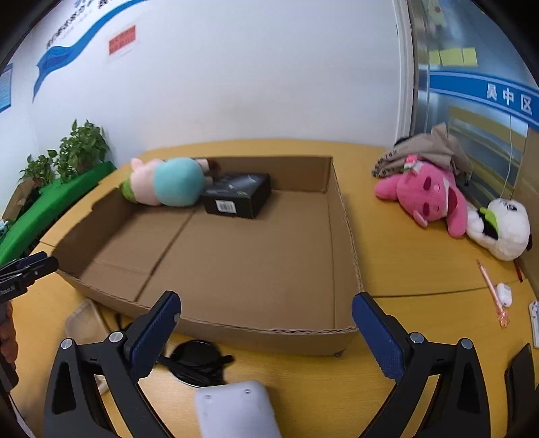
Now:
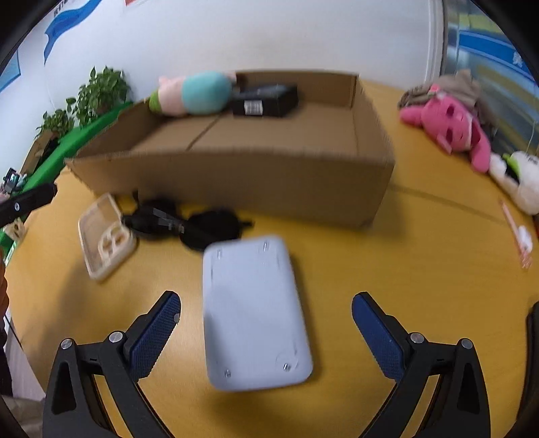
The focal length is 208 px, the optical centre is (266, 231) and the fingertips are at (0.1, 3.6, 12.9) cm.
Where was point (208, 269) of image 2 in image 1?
[201, 411]
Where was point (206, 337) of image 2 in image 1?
out of view
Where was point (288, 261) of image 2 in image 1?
[269, 406]
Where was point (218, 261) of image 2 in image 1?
[209, 405]
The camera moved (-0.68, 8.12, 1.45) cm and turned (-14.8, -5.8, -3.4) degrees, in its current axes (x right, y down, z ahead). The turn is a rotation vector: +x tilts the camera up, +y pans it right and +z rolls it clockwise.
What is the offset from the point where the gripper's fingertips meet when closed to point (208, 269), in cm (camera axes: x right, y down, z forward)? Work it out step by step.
In image 1: (201, 411)
Lens distortion: too large to triangulate
Depth ≈ 14.0 cm
Right of the camera ≈ -4.1 cm
Down from the camera ≈ 2.7 cm
Offset = (right, down, depth) − fingertips = (-4.1, 2.7, 14.0) − (0.1, 3.6, 12.9) = (-4.2, -0.9, 1.1) cm
Would the fingertips close on that exact spot? maybe
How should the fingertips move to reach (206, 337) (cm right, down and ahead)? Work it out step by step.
In image 1: out of view, so can't triangulate
Depth ≈ 10.9 cm
Right of the camera ≈ -3.6 cm
Down from the camera ≈ 6.4 cm
Offset = (right, down, depth) − fingertips = (-3.6, 6.4, 10.9) − (0.1, 3.6, 12.9) = (-3.7, 2.8, -2.0) cm
Would the fingertips close on that exact spot? no
